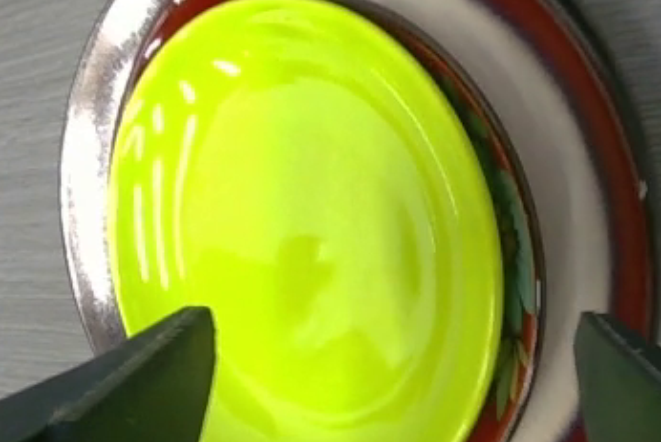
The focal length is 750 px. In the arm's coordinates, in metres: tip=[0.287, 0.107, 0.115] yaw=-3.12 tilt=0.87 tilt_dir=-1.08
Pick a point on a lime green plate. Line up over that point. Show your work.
Lime green plate: pixel (297, 190)
Spot straight below the gripper: (466, 293)
Gap right in the image ~ -0.061 m
Gap up in the image ~ 0.021 m
Image right, in the arm's axes = (cos(yaw), sin(yaw)) = (cos(-3.12), sin(-3.12)) = (-1.000, -0.022)
Image up, in the arm's axes = (-sin(yaw), cos(yaw)) = (0.022, -1.000)
Move = gap right * image right + gap up * image up = -0.061 * (-1.000, -0.022) + 0.021 * (0.022, -1.000) = (0.061, -0.020) m
Target = tip + move = (0.287, 0.107) + (0.061, -0.020) = (0.348, 0.087) m
Length of the move = sqrt(0.061**2 + (-0.020)**2) = 0.064 m
Lined up to begin with (within 0.02 m)? 0.064 >= 0.02, so no
